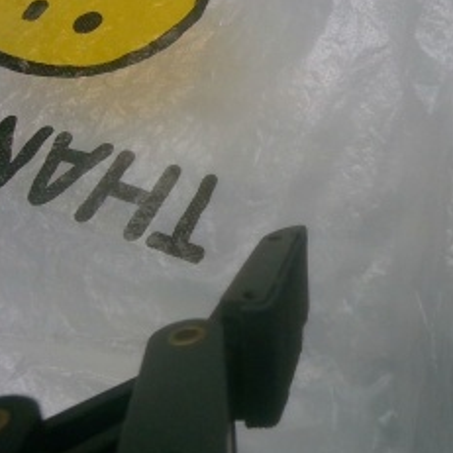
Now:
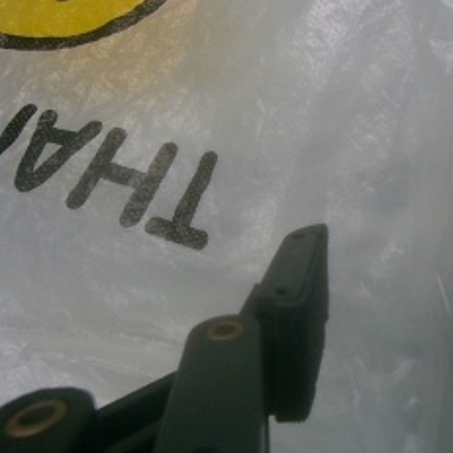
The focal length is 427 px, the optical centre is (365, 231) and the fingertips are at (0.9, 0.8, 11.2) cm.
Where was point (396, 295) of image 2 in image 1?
[377, 312]
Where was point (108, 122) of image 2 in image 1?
[119, 145]
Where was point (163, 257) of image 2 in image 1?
[161, 270]
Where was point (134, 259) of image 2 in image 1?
[133, 271]
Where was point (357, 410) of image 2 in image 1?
[335, 422]
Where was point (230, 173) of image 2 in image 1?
[228, 195]
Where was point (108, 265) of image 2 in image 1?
[109, 276]
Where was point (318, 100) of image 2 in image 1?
[312, 133]
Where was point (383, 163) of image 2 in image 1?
[369, 191]
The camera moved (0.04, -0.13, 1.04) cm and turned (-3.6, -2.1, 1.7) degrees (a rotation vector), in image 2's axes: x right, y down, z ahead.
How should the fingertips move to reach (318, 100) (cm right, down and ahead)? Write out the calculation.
In image 1: (312, 133)
Lens distortion: small
Without the rotation = (312, 133) rotated by (3.6, 2.1, -1.7) degrees = (324, 106)
Disparity in x = 324 − 318 = 6 px, too small to triangulate
Estimated depth ≈ 16.0 cm
Right of the camera = (x − centre x) × depth ÷ focal length = (318 − 365) × 16.0 ÷ 427 = -1.8 cm
Down from the camera = (y − centre y) × depth ÷ focal length = (100 − 231) × 16.0 ÷ 427 = -4.9 cm
Offset = (right, down, depth) − fingertips = (-1.8, -4.9, 16.0) − (0.9, 0.8, 11.2) = (-2.7, -5.7, 4.8) cm
Between the fingers? no
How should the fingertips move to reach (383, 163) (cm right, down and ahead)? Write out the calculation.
In image 1: (369, 191)
Lens distortion: small
Without the rotation = (369, 191) rotated by (3.6, 2.1, -1.7) degrees = (383, 163)
Disparity in x = 383 − 383 = 0 px, too small to triangulate
Estimated depth ≈ 14.2 cm
Right of the camera = (x − centre x) × depth ÷ focal length = (383 − 365) × 14.2 ÷ 427 = 0.6 cm
Down from the camera = (y − centre y) × depth ÷ focal length = (163 − 231) × 14.2 ÷ 427 = -2.3 cm
Offset = (right, down, depth) − fingertips = (0.6, -2.3, 14.2) − (0.9, 0.8, 11.2) = (-0.3, -3.1, 3.0) cm
Between the fingers? no
